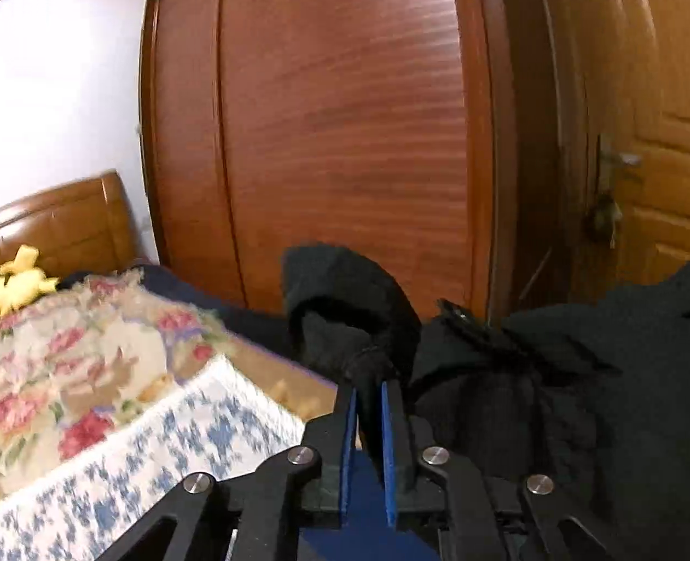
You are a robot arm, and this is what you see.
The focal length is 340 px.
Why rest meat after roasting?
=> Resting lets the juices settle back into the meat so it stays moist when cut.
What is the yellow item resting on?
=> It is resting on the bed, near the headboard.
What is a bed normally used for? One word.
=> Sleeping
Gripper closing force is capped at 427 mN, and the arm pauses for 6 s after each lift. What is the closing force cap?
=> 427 mN
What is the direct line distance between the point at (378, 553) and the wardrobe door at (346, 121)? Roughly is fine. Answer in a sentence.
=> I get 57 cm.
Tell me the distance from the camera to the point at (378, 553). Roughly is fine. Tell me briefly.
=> About 19 cm from the camera.
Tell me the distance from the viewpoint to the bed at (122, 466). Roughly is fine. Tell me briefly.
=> Around 35 cm.
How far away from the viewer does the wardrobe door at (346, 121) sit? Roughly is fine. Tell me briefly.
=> Close to 53 cm.
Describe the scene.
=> A gripper is holding black fabric in a bedroom. Patterned bedding lies to the left, with reddish-brown wooden panels behind it. A wooden door with a handle stands on the right.
